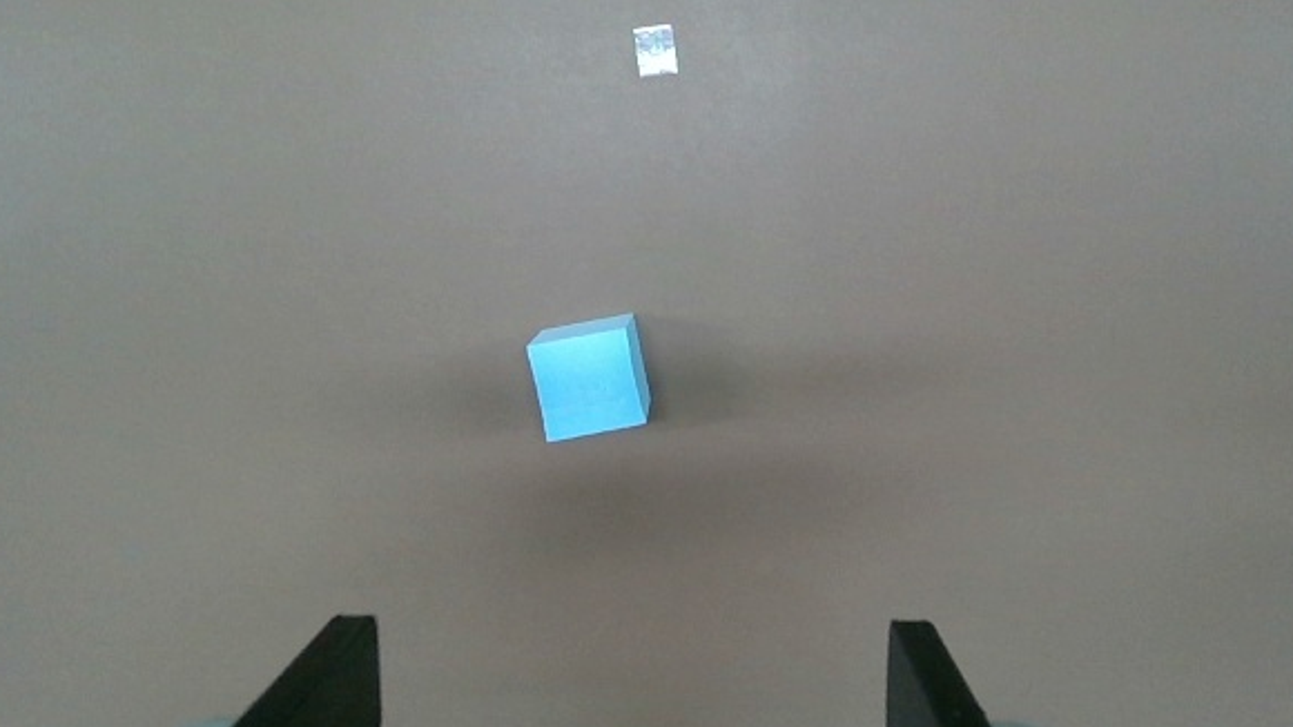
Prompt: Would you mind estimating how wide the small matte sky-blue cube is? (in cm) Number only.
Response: 6.5

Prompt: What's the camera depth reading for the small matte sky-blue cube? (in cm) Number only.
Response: 51.1

